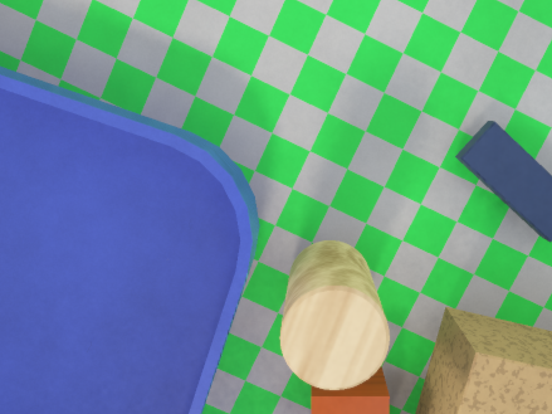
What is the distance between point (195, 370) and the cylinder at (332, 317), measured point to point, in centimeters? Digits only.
10.9
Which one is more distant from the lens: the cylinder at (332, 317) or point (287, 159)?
point (287, 159)
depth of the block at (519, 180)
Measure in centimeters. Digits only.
27.2
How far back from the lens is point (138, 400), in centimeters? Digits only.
30.5
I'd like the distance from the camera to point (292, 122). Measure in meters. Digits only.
0.287
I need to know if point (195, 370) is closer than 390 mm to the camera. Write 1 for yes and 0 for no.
1
